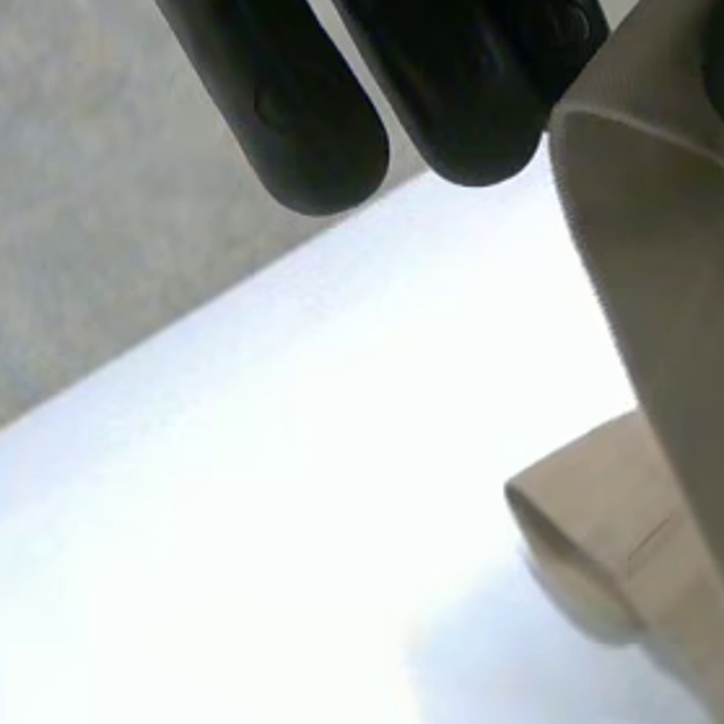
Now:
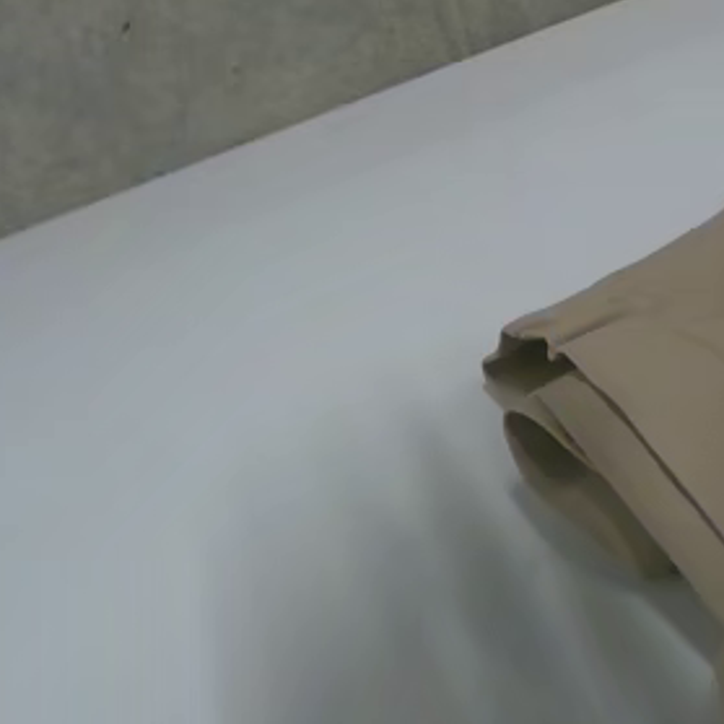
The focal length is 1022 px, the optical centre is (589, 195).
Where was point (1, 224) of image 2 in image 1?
[182, 304]
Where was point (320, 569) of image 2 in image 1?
[537, 575]
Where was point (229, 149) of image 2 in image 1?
[362, 208]
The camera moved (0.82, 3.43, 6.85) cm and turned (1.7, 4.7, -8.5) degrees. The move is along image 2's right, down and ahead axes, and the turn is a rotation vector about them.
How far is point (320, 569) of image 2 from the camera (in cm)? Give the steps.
Same point in image 1: (537, 575)
Lens distortion: small
Without the rotation = (537, 575) rotated by (-1.7, -4.7, 8.5) degrees = (392, 595)
Disparity in x = 392 - 320 = 72 px
Pixels from centre = 392 - 589 = -197 px
Depth = (focal length * move right - pixels from centre * move ahead) / disparity = (1022 * 0.82 - (-197) * 6.85) / 72 = (838.04 - (-1349.45)) / 72 = 2187.49 / 72 = 30.4 cm
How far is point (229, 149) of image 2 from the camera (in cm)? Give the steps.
Same point in image 1: (362, 208)
Lens distortion: small
Without the rotation = (362, 208) rotated by (-1.7, -4.7, 8.5) degrees = (271, 198)
Disparity in y = 198 - 149 = 49 px
Pixels from centre = 198 - 195 = 3 px
Depth = (focal length * move down - pixels from centre * move ahead) / disparity = (1022 * 3.43 - 3 * 6.85) / 49 = (3505.46 - 20.55) / 49 = 3484.91 / 49 = 71.1 cm
